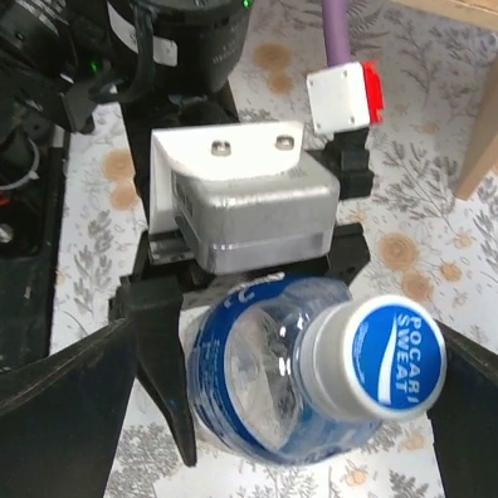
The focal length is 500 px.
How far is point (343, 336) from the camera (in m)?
0.113
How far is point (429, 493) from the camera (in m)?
0.413
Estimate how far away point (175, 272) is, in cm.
19.7
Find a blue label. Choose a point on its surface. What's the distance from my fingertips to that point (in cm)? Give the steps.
Where the fingertips would meet: at (275, 330), depth ≈ 14.9 cm
Blue label: at (398, 352), depth ≈ 11.3 cm
Forward = object depth - fingertip depth = 11.3 - 14.9 = -3.6 cm
Right of the fingertips ≈ 2.8 cm
Down from the fingertips ≈ 0.0 cm
Total distance = √(forward² + right² + down²) = √((-3.6)² + 2.8² + 0.0²) = 4.6 cm
